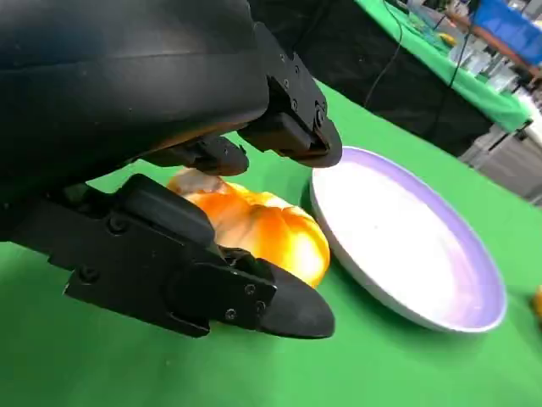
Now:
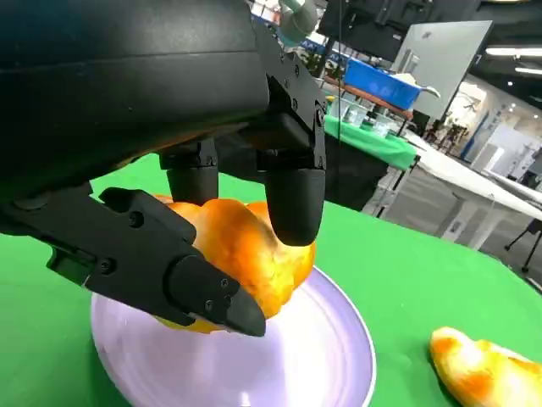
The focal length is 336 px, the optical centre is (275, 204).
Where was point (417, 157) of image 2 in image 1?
[529, 121]
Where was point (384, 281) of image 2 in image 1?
[491, 235]
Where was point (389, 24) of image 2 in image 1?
out of view
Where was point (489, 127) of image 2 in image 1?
out of view
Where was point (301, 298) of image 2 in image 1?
[432, 231]
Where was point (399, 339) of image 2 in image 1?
[504, 284]
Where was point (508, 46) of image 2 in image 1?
out of view
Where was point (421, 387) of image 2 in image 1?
[521, 324]
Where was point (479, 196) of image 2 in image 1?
out of view
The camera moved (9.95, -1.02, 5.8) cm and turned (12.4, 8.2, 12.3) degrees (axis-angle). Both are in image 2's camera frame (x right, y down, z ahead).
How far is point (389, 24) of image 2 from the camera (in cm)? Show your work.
Match in image 1: out of view, so can't triangulate
Depth by eye ≈ 210.9 cm
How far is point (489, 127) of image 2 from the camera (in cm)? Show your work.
Match in image 1: out of view, so can't triangulate
Depth by eye ≈ 495.0 cm
